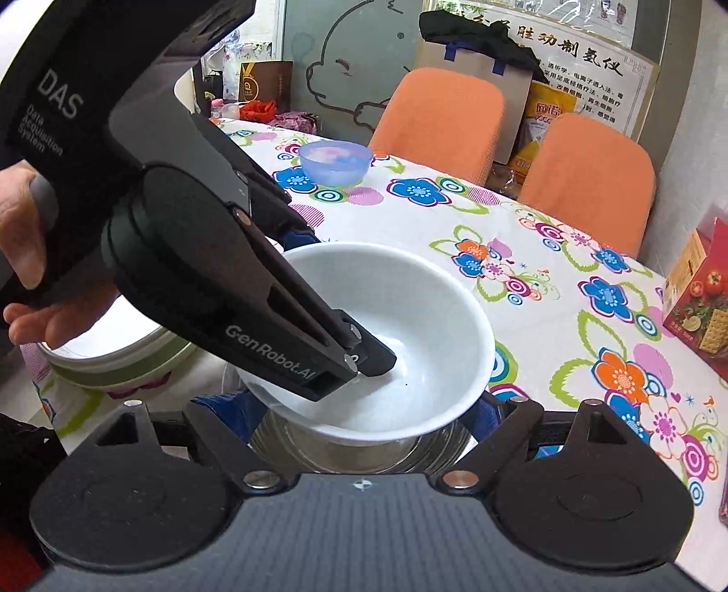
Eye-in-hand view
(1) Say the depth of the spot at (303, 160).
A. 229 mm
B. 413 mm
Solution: B. 413 mm
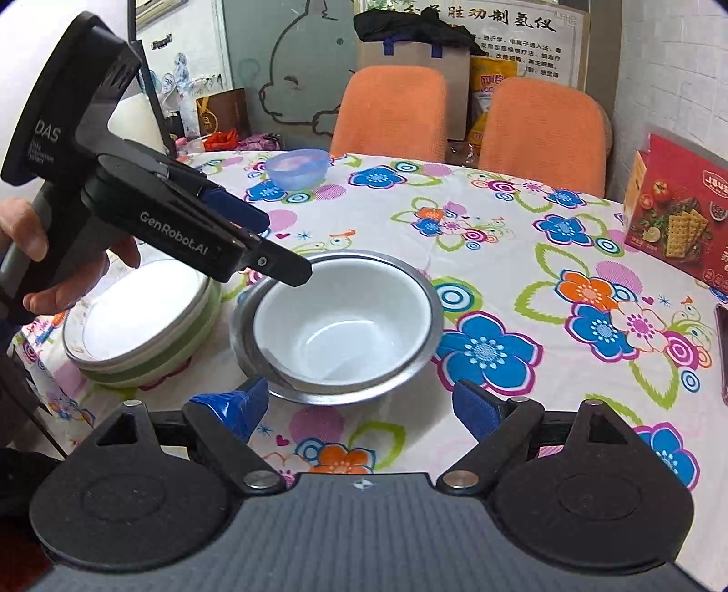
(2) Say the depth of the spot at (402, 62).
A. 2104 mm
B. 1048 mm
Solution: B. 1048 mm
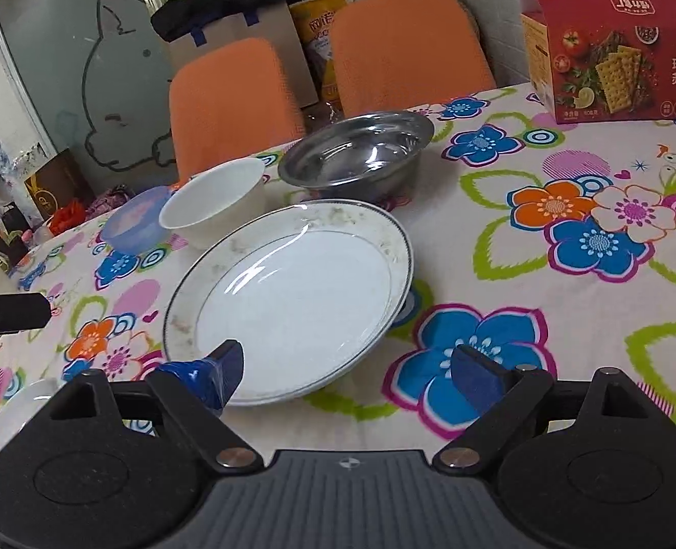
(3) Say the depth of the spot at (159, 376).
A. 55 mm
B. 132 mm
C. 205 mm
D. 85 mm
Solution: D. 85 mm
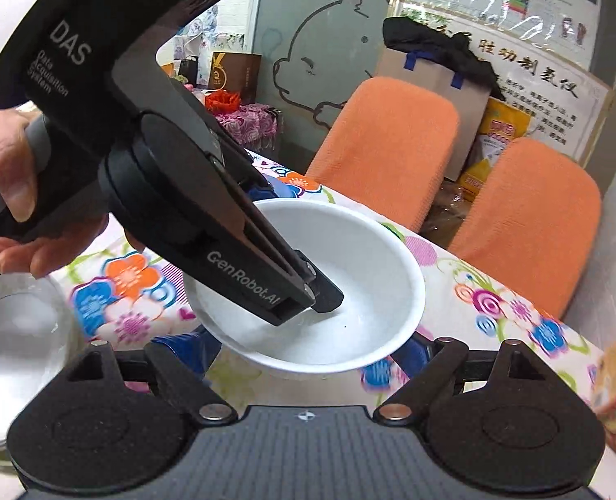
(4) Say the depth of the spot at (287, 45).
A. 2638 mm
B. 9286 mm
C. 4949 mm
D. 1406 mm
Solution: D. 1406 mm
